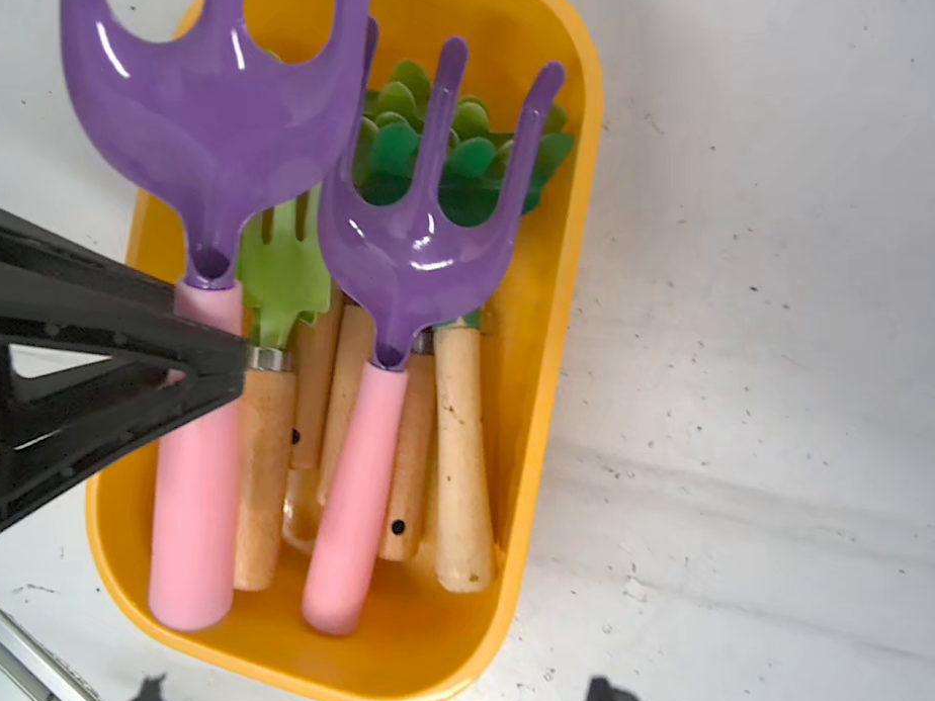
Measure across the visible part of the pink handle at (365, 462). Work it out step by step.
True span ~ 9.6 cm
Endpoints: (326, 634), (387, 370)
Span in pixels = sqrt((387 - 326)**2 + (634 - 370)**2) = 271 px
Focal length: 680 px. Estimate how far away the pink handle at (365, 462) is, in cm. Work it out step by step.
Distance from the camera = focal length * true span / span in pixels = 680 * 9.6 / 271 = 24.1 cm
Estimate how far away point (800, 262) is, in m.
0.263
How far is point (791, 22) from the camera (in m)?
0.268
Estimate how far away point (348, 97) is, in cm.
17.0
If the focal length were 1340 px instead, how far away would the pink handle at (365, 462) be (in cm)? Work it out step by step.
Distance from the camera = focal length * true span / span in pixels = 1340 * 9.6 / 271 = 47.5 cm
